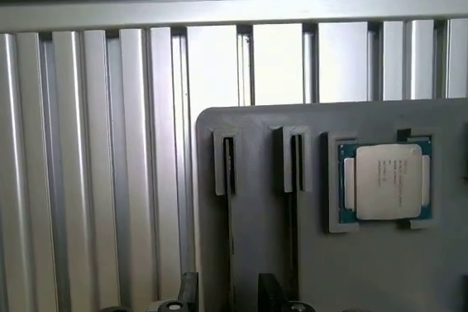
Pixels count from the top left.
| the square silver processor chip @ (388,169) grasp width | 3.8 cm |
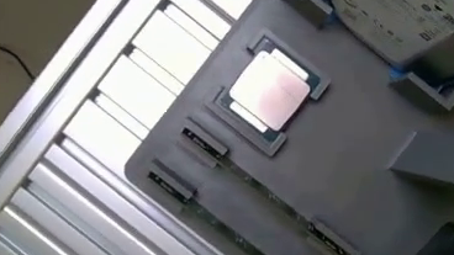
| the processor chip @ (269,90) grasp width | 4.2 cm |
